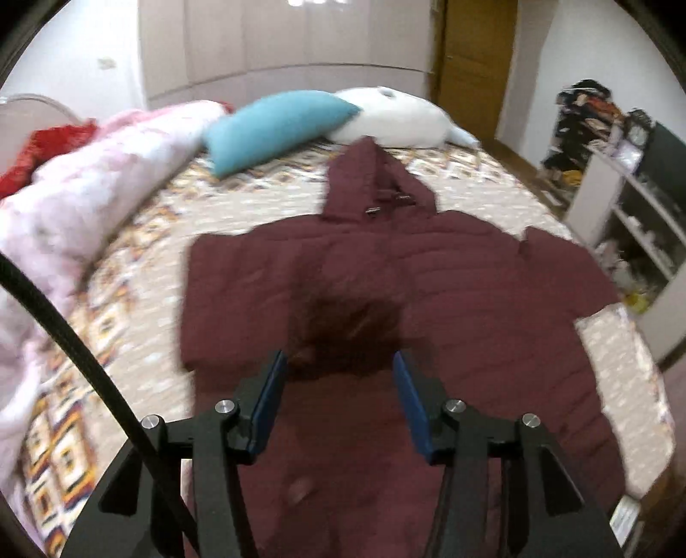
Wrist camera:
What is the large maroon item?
A hooded jacket or coat

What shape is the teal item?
Roughly rectangular and puffy

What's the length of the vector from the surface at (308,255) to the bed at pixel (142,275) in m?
0.327

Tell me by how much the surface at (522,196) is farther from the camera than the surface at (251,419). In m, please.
0.494

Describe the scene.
A dark red hooded coat is spread out on a bed with a beige patterned cover, with a black gripper in the foreground. Pillows lie near the headboard and a pink and white blanket is bunched on the left. On the right are a cluttered shelf unit and a pile of clothes, with a brown door behind.

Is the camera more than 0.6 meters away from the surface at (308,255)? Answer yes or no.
No.

